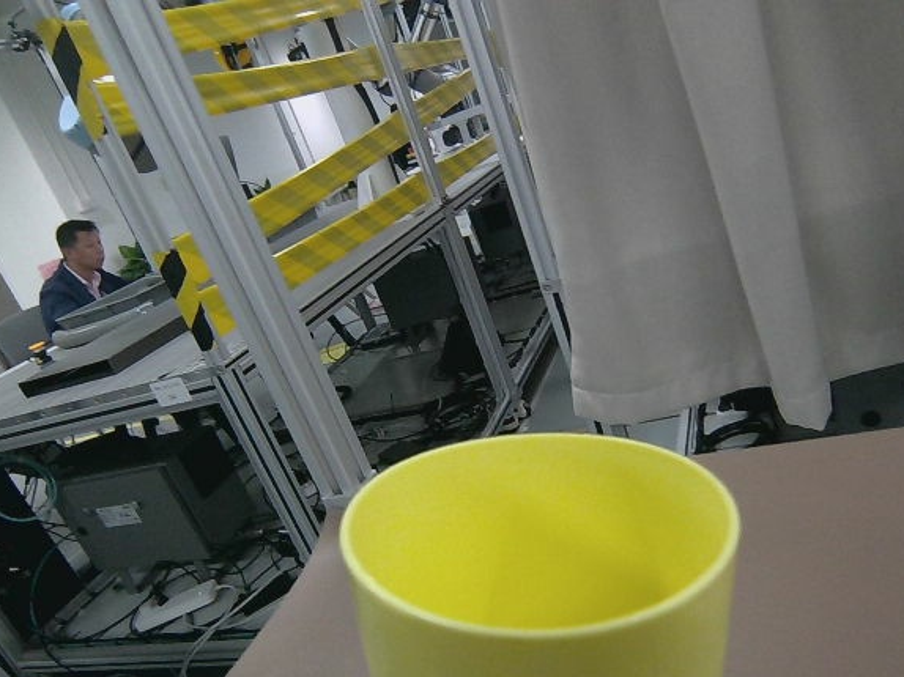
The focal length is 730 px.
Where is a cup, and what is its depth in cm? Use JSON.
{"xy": [544, 575], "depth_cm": 16.4}
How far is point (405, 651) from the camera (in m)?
0.108
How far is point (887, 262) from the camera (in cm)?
95.7
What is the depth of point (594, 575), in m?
0.159
